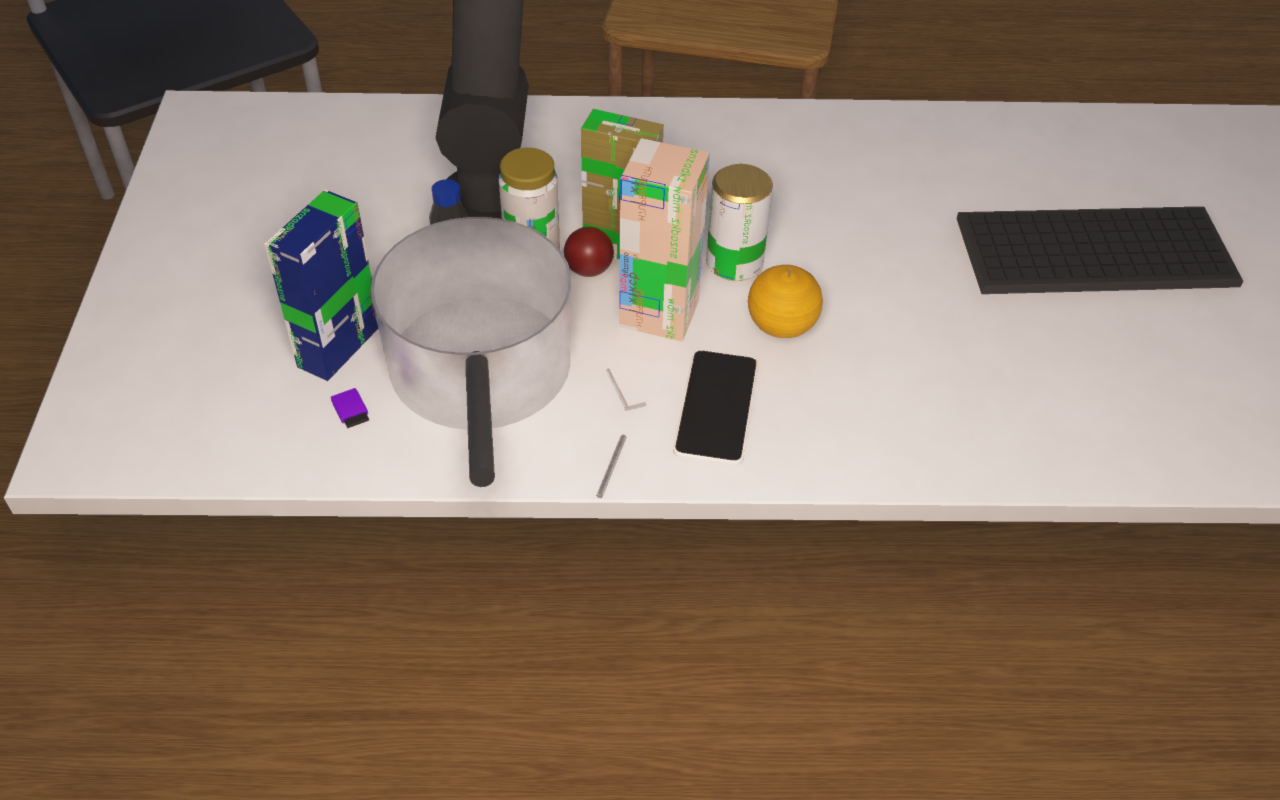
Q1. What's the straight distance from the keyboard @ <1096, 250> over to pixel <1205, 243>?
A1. 13 cm

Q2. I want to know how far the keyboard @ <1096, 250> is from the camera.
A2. 150 cm

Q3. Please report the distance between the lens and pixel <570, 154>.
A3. 163 cm

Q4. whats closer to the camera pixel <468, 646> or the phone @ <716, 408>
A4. The phone @ <716, 408>

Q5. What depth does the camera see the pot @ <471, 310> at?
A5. 143 cm

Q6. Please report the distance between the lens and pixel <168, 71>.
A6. 237 cm

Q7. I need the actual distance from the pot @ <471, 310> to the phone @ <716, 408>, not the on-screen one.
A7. 30 cm

